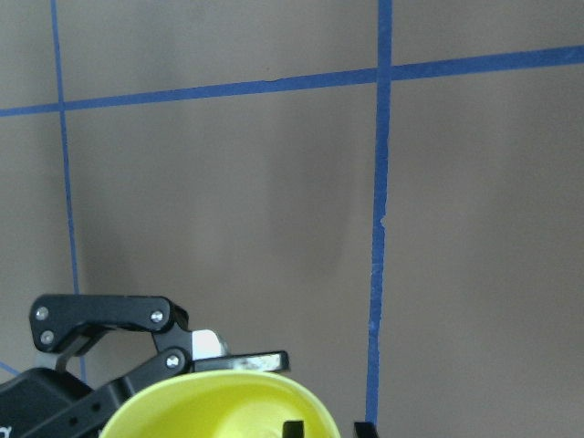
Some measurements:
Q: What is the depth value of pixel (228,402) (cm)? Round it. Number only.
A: 16
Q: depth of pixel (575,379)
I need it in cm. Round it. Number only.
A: 26
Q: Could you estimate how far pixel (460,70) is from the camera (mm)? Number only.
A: 268
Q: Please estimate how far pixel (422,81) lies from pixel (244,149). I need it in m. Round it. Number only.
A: 0.16
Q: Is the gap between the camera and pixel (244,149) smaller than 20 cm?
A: No
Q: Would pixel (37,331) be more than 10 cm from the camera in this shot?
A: Yes
